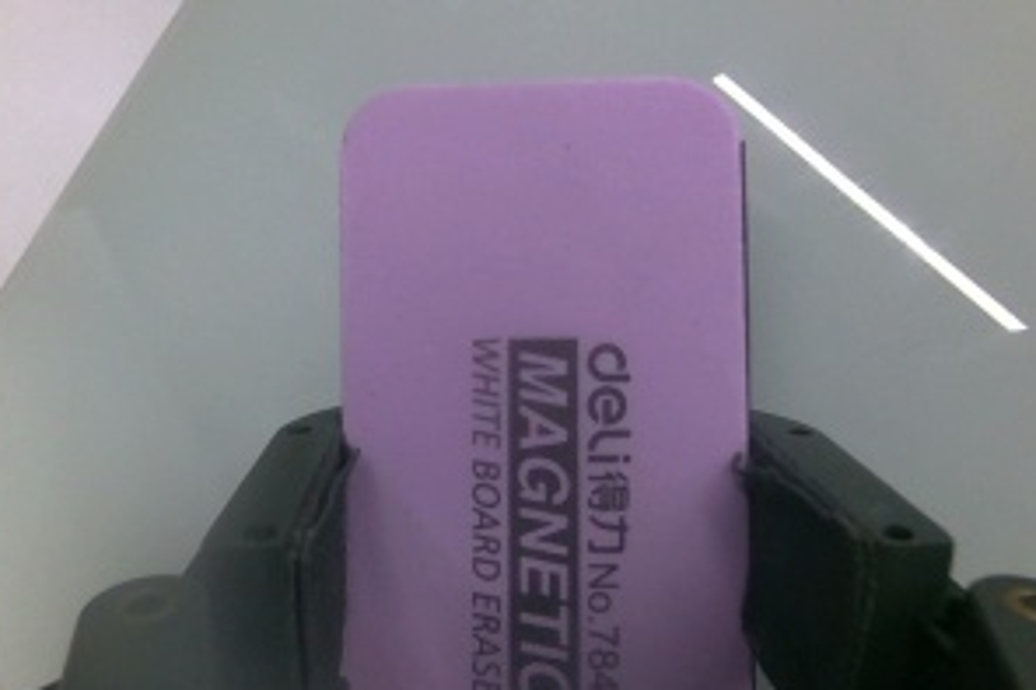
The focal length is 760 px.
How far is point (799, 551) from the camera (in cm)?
7.3
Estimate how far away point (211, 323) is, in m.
0.168
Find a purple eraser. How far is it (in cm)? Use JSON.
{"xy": [547, 656], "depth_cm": 7.8}
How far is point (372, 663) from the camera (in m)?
0.081
